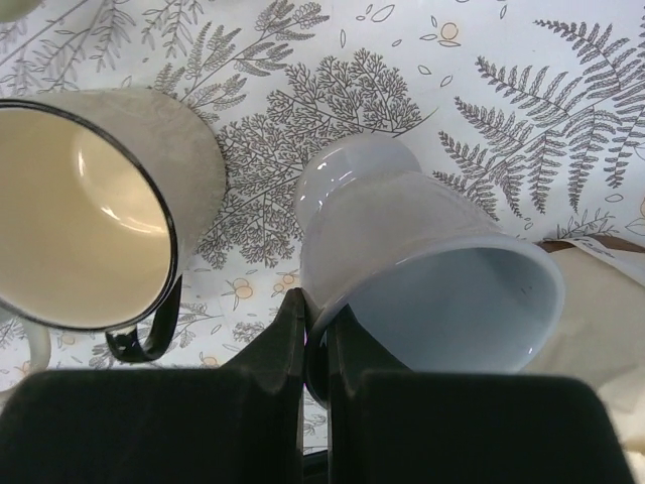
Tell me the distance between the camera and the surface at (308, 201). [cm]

21.1 centimeters.

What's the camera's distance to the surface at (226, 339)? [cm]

26.8 centimeters.

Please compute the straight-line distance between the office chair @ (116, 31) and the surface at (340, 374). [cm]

Not in view.

